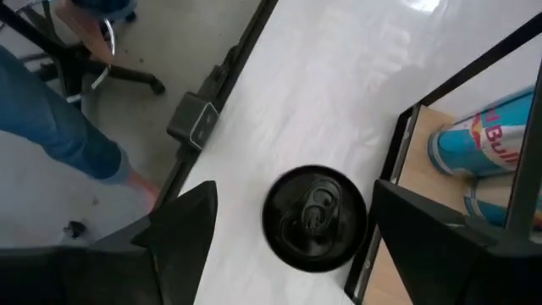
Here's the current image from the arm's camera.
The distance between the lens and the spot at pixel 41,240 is 1036 millimeters.
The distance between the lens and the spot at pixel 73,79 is 1081 millimeters.
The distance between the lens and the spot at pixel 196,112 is 256 millimeters.
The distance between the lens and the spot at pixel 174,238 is 69 millimeters.
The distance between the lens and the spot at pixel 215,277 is 280 millimeters.
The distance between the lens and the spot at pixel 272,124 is 311 millimeters.
